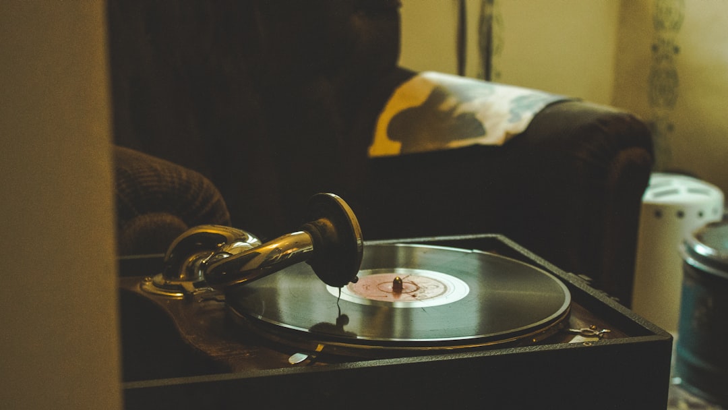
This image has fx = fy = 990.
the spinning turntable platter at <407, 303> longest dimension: 27.4 centimetres
